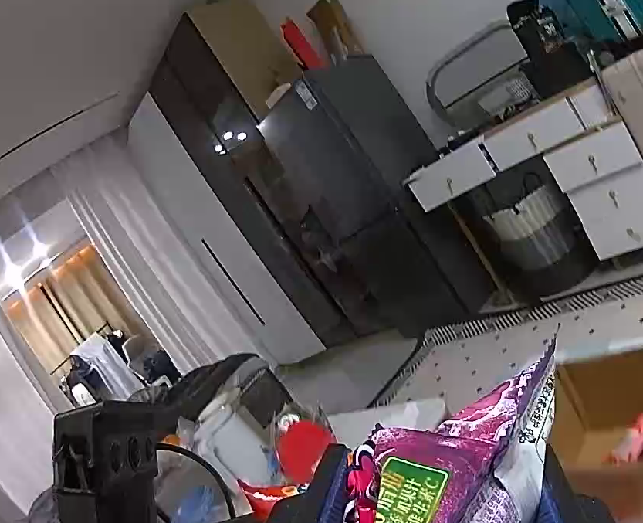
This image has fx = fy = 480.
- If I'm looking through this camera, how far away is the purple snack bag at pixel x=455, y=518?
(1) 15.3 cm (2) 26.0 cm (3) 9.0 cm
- 3
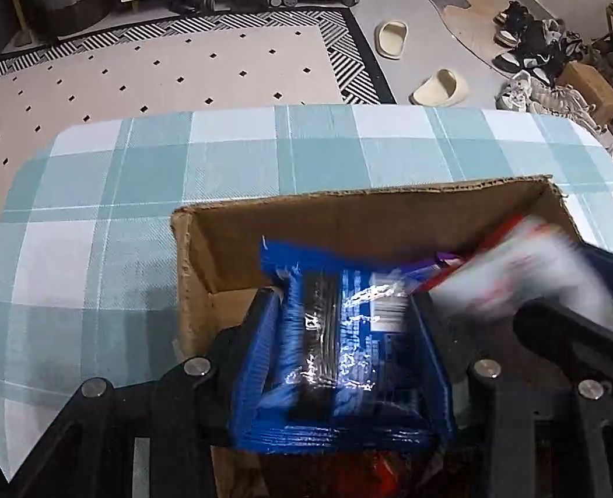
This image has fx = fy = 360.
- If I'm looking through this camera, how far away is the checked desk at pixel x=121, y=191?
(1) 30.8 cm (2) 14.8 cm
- 1
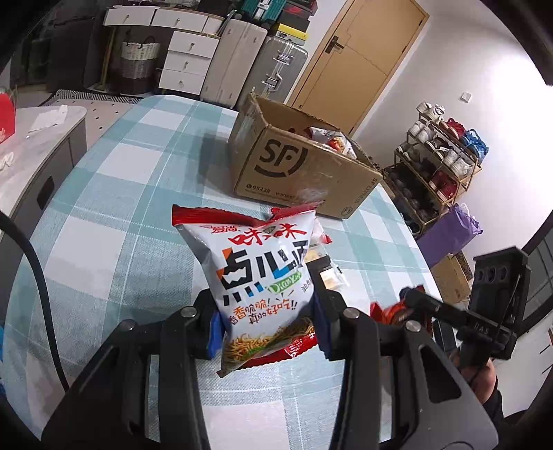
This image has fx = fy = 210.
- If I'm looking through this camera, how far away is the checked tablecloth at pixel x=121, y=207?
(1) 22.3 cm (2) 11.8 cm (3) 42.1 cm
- 1
